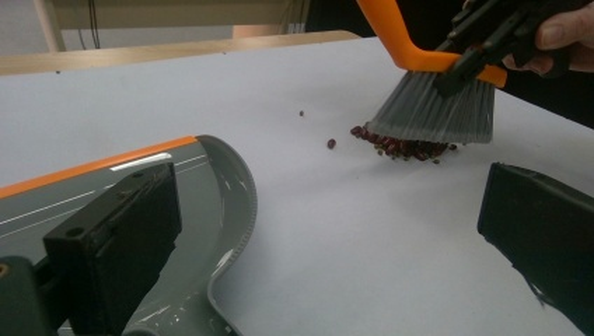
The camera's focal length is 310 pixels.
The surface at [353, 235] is 0.000m above the table.
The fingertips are 0.093m off the table.
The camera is 0.168m above the table.
